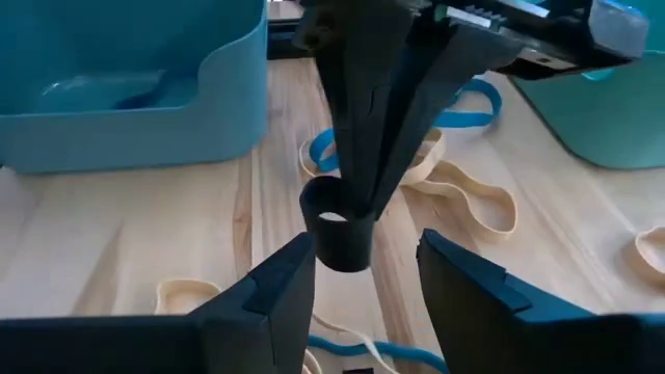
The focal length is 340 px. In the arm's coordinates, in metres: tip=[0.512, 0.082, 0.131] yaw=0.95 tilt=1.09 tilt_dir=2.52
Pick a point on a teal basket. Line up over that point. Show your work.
Teal basket: pixel (90, 52)
Spot straight below the gripper: (355, 360)
Offset right in the image ≈ -0.291 m
Offset up in the image ≈ 0.301 m
Image right, in the arm's axes = (cos(yaw), sin(yaw)) = (cos(0.95), sin(0.95)) = (0.582, 0.813)
Image up, in the arm's axes = (-sin(yaw), cos(yaw)) = (-0.813, 0.582)
Move = offset right × image right + offset up × image up = -0.291 × (0.582, 0.813) + 0.301 × (-0.813, 0.582) = (-0.414, -0.061) m
New position = tip + move = (0.512, 0.082) + (-0.414, -0.061) = (0.098, 0.021) m
Length of the move = √((-0.414)² + (-0.061)²) = 0.418 m
Lined up before moving (within 0.02 m)? 0.418 ≥ 0.02, so no
